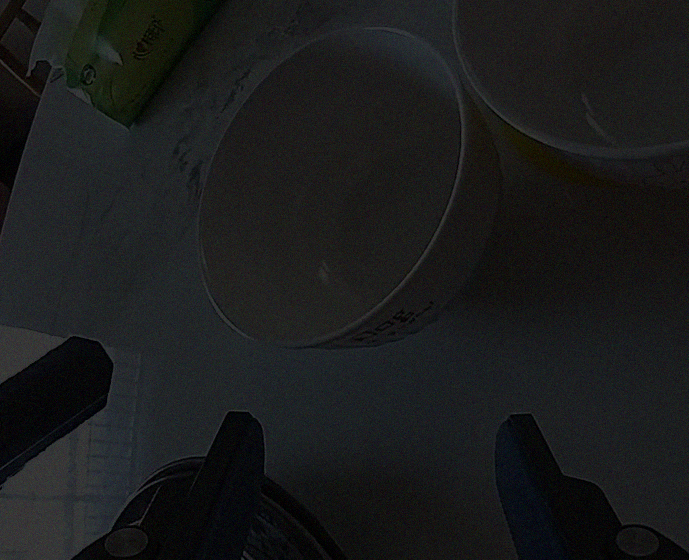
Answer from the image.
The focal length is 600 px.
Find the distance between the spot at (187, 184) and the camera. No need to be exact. Approximately 14 inches.
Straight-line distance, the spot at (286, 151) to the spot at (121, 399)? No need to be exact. About 8 inches.
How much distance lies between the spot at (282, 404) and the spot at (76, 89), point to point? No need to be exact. Just about 11 inches.
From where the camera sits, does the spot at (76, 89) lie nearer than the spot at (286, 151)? nope
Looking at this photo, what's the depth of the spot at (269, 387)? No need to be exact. 10 inches.
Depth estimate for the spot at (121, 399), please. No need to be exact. Estimated at 13 inches.
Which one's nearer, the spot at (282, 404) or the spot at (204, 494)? The nearer one is the spot at (204, 494).
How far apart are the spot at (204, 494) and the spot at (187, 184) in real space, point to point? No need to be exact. Looks like 11 inches.
